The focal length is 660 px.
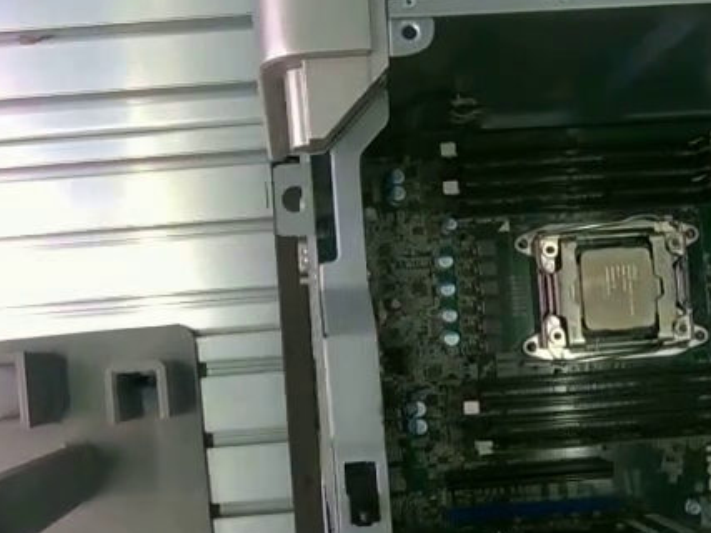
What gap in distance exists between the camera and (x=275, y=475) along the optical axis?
359 mm

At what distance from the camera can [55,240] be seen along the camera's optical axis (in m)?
0.365

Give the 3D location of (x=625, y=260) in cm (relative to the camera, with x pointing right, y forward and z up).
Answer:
(14.5, 36.5, 0.3)

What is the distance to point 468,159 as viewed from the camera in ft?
1.212

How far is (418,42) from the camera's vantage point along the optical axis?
0.726ft

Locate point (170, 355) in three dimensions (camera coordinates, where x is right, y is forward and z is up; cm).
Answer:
(-10.2, 35.6, -4.9)

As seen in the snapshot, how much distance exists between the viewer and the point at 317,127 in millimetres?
215

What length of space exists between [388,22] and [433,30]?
1.7 centimetres

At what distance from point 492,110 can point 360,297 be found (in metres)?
0.176

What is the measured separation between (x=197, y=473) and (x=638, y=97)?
30.4cm

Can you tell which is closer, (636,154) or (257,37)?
(257,37)

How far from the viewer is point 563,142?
376 mm

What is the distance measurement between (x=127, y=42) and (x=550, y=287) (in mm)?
275

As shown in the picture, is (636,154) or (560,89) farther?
(636,154)

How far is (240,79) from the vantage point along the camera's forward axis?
1.261ft

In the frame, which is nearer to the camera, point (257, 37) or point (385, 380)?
point (257, 37)

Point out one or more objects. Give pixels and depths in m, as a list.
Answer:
- grey holder block (15,498): 0.238 m
- processor (613,290): 0.362 m

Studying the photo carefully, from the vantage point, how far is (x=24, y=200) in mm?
366
